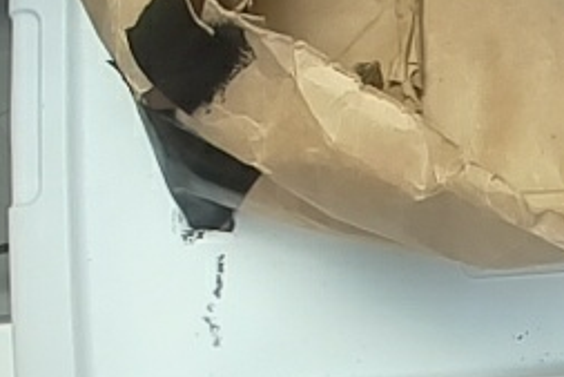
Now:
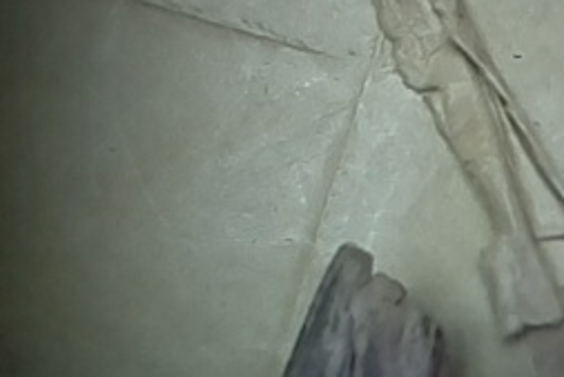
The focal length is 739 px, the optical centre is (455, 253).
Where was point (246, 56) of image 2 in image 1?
out of view
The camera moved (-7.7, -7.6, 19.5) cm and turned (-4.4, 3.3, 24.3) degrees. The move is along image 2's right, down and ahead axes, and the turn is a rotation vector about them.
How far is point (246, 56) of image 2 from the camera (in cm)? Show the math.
In image 1: out of view, so can't triangulate
Depth ≈ 8.9 cm
